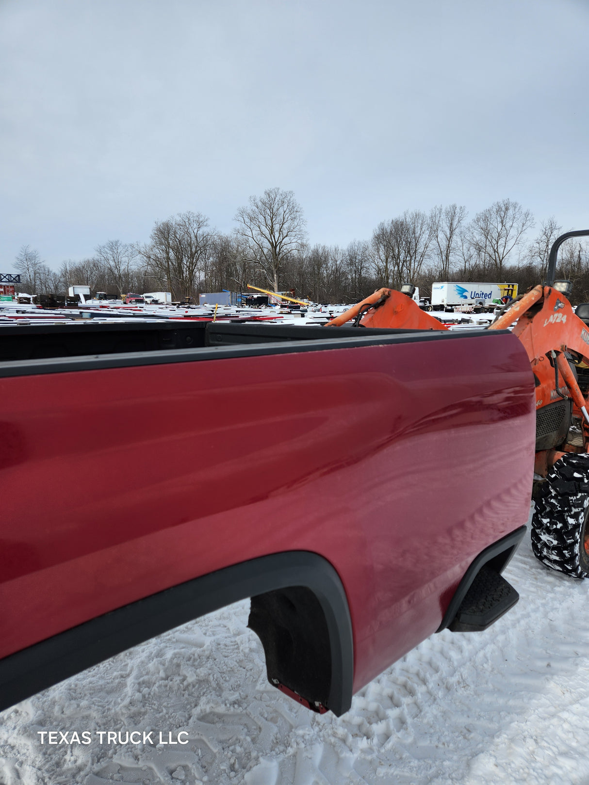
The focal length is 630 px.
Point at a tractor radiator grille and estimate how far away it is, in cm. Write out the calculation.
Location: (553, 424)
Edge pixels: (540, 449), (566, 398)
Size in pixels = √((566 − 540)² + (449 − 398)²) = 57 px
Actual size ≈ 37.9 cm
Distance from the camera = focal length × actual size ÷ size in pixels = 630 × 37.9 ÷ 57 = 418.9 cm
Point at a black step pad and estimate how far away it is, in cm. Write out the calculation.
Location: (483, 602)
Edge pixels: (457, 632), (505, 579)
Size in pixels = √((505 − 457)² + (632 − 579)²) = 72 px
Actual size ≈ 24.9 cm
Distance from the camera = focal length × actual size ÷ size in pixels = 630 × 24.9 ÷ 72 = 217.9 cm
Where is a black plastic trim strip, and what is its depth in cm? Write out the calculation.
Location: (481, 560)
Edge pixels: (436, 631), (522, 526)
Size in pixels = √((522 − 436)² + (631 − 526)²) = 136 px
Actual size ≈ 47.2 cm
Distance from the camera = focal length × actual size ÷ size in pixels = 630 × 47.2 ÷ 136 = 218.6 cm
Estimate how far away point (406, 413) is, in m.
1.821
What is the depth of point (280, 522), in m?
1.589
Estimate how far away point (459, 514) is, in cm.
200.3
